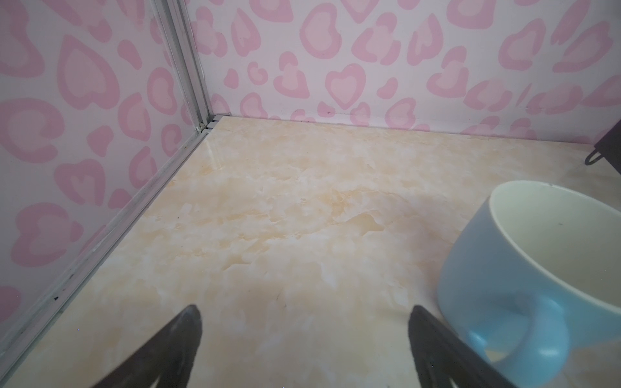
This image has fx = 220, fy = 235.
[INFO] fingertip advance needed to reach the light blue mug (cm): 1.6
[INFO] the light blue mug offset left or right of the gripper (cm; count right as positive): 11.5
